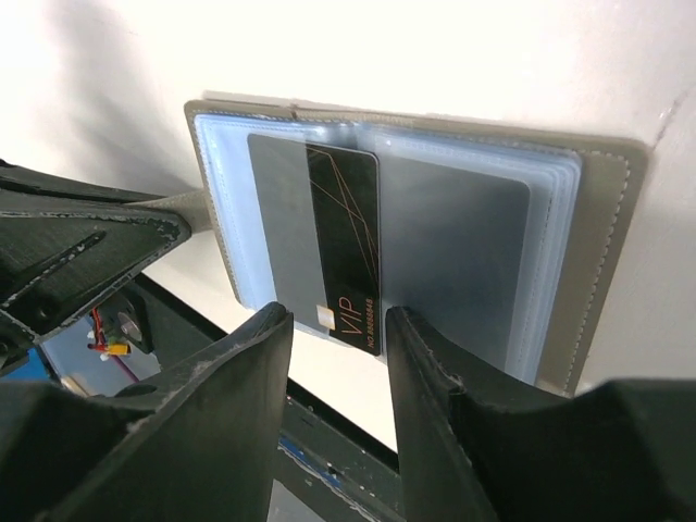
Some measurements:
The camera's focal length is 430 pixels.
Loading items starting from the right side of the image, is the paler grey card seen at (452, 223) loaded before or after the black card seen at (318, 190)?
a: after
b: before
b: before
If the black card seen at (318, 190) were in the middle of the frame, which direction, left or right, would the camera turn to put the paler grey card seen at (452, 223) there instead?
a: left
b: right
b: right
